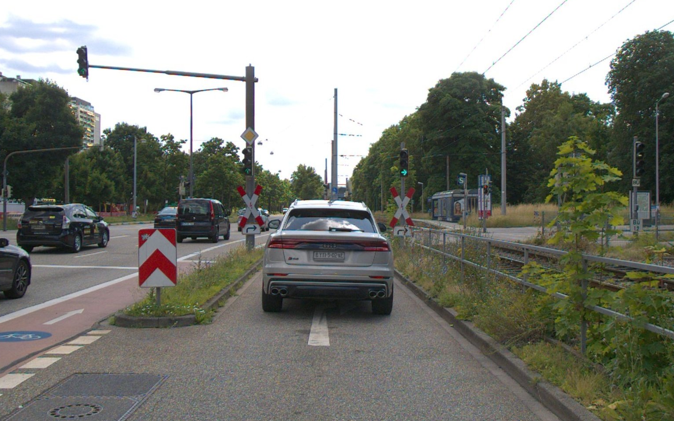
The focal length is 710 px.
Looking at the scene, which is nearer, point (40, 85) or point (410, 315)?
point (410, 315)

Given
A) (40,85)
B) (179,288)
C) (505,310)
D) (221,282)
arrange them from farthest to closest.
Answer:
1. (40,85)
2. (221,282)
3. (179,288)
4. (505,310)

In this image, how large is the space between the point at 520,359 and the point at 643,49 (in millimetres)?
70790

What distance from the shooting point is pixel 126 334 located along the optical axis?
8691mm

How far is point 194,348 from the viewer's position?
762cm

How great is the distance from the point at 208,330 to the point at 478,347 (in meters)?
3.37

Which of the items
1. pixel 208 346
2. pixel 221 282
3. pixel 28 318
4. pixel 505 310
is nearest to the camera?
pixel 505 310

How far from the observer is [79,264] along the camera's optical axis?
1906 cm

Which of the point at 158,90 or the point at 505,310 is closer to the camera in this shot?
the point at 505,310

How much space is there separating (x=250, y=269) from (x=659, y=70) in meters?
61.9

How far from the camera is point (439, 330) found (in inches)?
366

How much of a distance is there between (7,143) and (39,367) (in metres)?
56.0

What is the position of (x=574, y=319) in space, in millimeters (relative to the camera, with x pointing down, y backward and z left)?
(1072, -7279, -2450)

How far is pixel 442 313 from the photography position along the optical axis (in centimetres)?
1088

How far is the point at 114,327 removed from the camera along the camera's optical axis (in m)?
9.16

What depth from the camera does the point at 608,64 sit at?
238 feet

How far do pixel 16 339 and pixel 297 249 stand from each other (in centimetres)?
367

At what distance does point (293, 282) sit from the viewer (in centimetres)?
987

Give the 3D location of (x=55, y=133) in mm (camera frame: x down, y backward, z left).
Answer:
(-6225, -60838, 24028)

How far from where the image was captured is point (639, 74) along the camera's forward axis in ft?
225

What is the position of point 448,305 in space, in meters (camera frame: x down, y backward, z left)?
(1.38, -10.72, -1.69)

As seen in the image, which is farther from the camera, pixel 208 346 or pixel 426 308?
pixel 426 308

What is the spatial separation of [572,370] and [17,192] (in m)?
61.0
